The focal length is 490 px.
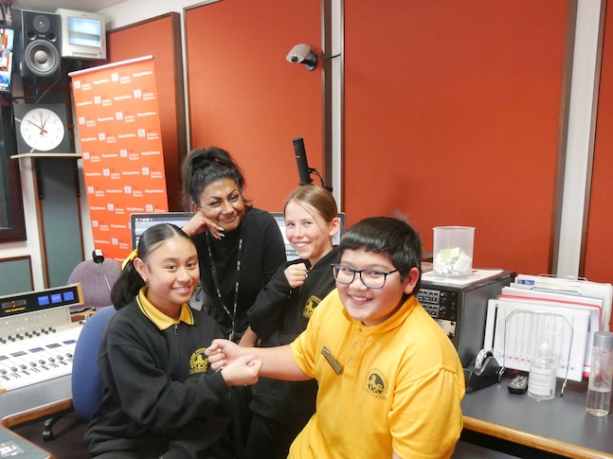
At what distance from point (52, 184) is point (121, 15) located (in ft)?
5.86

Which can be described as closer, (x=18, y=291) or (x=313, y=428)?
(x=313, y=428)

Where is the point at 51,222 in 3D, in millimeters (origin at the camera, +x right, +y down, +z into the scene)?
(-2599, -68, 4807)

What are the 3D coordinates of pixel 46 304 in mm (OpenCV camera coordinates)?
(-1218, 351, 2209)

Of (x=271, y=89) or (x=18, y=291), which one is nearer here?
(x=271, y=89)

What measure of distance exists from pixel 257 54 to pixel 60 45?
2121 mm

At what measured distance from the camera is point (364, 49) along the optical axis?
3.05m

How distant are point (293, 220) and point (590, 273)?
1588mm

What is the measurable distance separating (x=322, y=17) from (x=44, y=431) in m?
3.00

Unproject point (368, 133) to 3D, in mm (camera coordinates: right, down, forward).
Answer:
(383, -601, 3101)

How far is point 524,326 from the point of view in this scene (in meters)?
1.89

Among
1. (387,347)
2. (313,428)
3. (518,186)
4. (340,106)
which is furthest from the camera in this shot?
(340,106)

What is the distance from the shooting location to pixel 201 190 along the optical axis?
2.05 metres

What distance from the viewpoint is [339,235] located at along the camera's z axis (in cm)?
284

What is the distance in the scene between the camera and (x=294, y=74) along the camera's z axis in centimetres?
341

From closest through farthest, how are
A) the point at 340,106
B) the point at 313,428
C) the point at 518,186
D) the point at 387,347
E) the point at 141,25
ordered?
the point at 387,347 < the point at 313,428 < the point at 518,186 < the point at 340,106 < the point at 141,25

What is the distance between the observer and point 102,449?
1.51 m

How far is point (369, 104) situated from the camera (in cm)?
307

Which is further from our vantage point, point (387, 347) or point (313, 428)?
point (313, 428)

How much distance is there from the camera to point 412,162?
2943 millimetres

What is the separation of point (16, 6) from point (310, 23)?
3019 mm

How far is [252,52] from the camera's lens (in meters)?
3.61

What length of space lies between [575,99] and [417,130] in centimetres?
79
